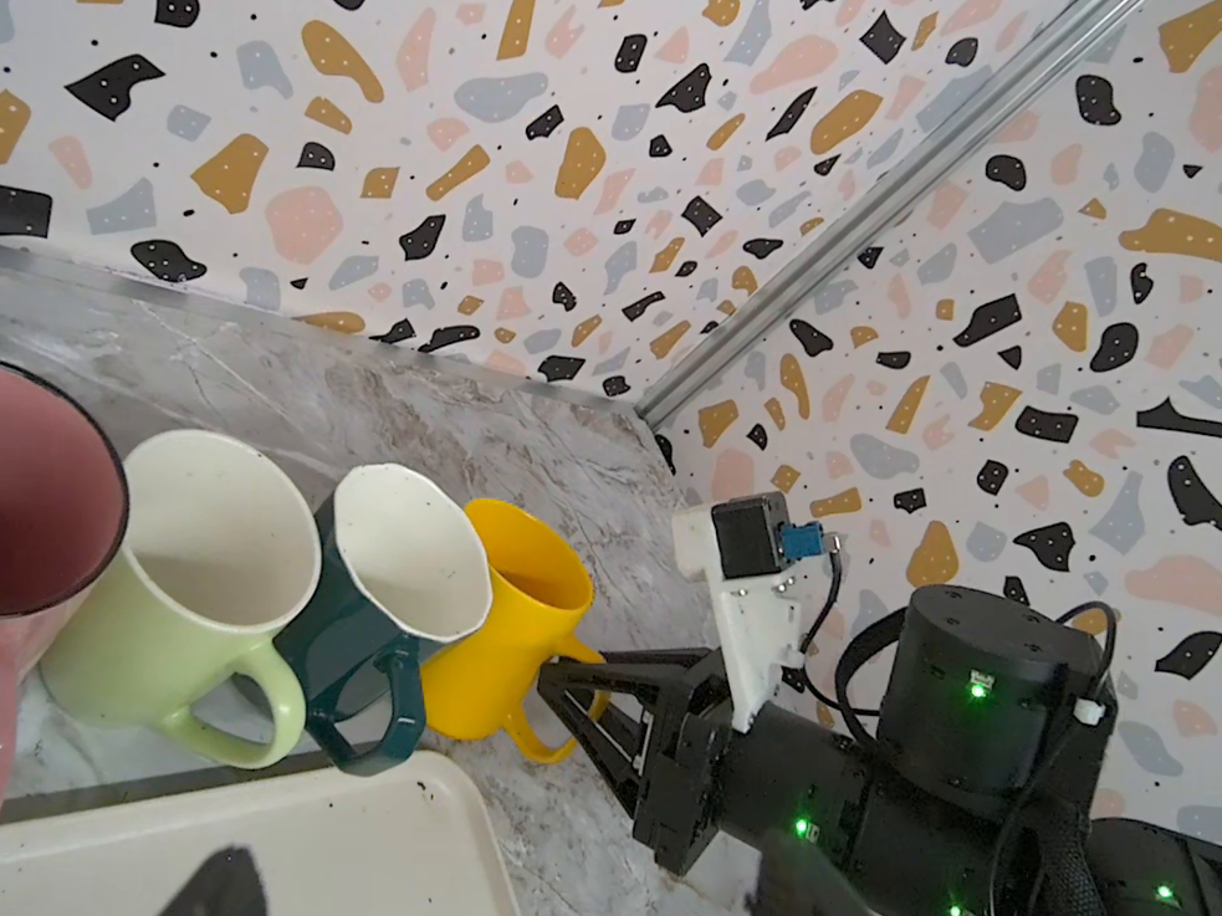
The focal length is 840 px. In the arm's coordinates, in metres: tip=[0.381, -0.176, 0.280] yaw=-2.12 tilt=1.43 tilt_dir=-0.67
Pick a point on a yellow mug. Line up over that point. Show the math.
Yellow mug: at (520, 618)
Where the gripper would land: below the picture
Offset right in the picture ≈ 0.143 m
Offset up in the picture ≈ 0.222 m
Picture right, in the arm's axes = (cos(yaw), sin(yaw)) = (cos(-2.12), sin(-2.12)) = (-0.522, -0.853)
Picture up, in the arm's axes = (-sin(yaw), cos(yaw)) = (0.853, -0.522)
Move = offset right × picture right + offset up × picture up = 0.143 × (-0.522, -0.853) + 0.222 × (0.853, -0.522) = (0.115, -0.238) m
Goal = tip + move = (0.381, -0.176) + (0.115, -0.238) = (0.496, -0.414) m
Length of the move = √(0.115² + (-0.238)²) = 0.264 m
Lined up before moving (within 0.02 m)? 0.264 ≥ 0.02, so no
